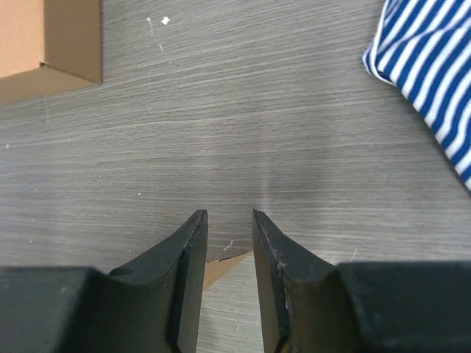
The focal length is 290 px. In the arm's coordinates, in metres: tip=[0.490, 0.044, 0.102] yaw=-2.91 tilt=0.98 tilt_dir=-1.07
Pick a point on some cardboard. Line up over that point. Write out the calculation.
Cardboard: at (51, 37)
Where the gripper would land: (268, 207)
Error right in the image ≈ -0.172 m
Error up in the image ≈ 0.144 m
Image right, in the arm's axes = (cos(yaw), sin(yaw)) = (cos(-2.91), sin(-2.91)) = (-0.973, -0.230)
Image up, in the arm's axes = (-sin(yaw), cos(yaw)) = (0.230, -0.973)
Move = error right × image right + error up × image up = -0.172 × (-0.973, -0.230) + 0.144 × (0.230, -0.973) = (0.200, -0.101) m
Target = tip + move = (0.490, 0.044) + (0.200, -0.101) = (0.690, -0.057) m
Distance to move = √(0.200² + (-0.101)²) = 0.224 m
Already lined up (within 0.02 m)? 0.224 ≥ 0.02, so no
